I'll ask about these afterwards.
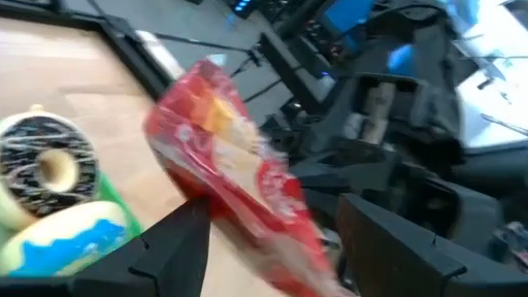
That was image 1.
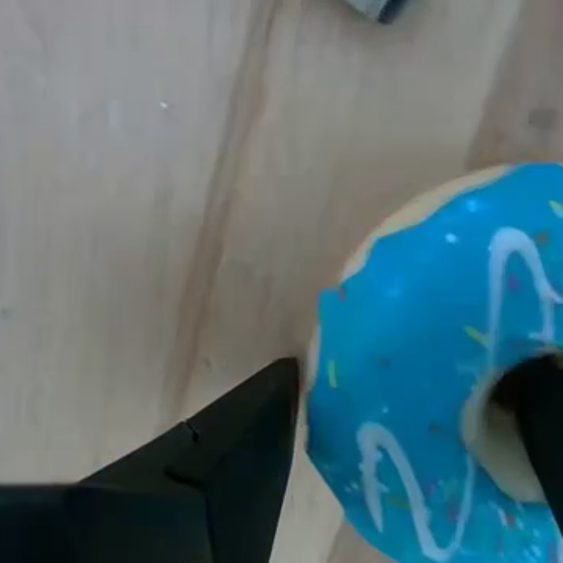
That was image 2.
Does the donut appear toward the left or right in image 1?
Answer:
left
